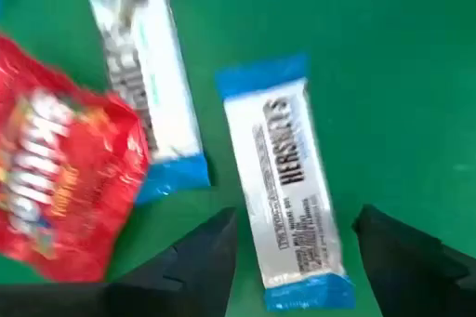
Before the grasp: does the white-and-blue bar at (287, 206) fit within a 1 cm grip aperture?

No

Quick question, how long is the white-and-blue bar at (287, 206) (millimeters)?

I'd say 97 mm.

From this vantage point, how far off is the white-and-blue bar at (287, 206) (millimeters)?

117 mm.

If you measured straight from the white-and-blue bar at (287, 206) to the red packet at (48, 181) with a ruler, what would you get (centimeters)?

About 8.7 cm apart.

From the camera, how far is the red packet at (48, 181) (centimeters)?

About 10.7 cm from the camera.

